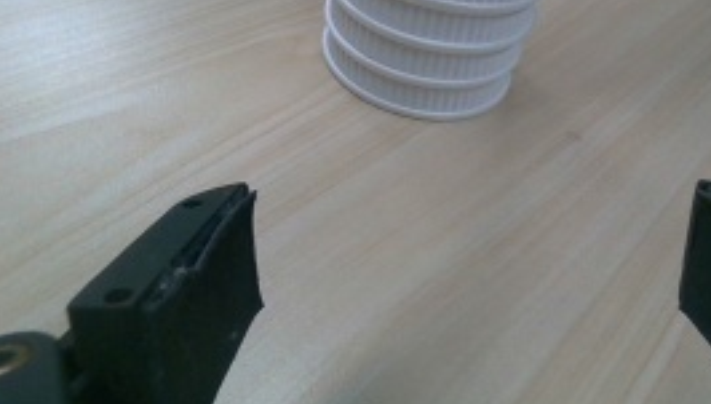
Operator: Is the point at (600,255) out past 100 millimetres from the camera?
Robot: Yes.
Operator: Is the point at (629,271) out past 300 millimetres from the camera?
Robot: No.
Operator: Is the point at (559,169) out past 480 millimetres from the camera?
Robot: No.
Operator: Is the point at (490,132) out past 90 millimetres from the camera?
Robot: Yes.
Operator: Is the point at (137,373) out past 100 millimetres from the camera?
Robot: No.
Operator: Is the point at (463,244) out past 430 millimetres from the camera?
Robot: No.
